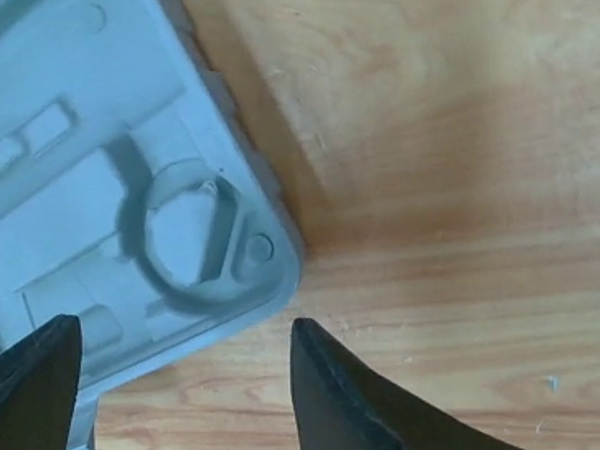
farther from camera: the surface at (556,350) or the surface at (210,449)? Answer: The surface at (210,449) is more distant.
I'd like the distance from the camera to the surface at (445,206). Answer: The surface at (445,206) sits about 18.0 centimeters away.
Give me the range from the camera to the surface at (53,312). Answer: Approximately 20.7 centimeters.
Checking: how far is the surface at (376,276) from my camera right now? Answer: That's 18.9 centimeters.
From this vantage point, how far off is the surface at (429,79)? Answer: The depth is 17.4 centimeters.
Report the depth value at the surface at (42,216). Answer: 19.4 centimeters, roughly.
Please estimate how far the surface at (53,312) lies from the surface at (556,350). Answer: Roughly 15.3 centimeters.
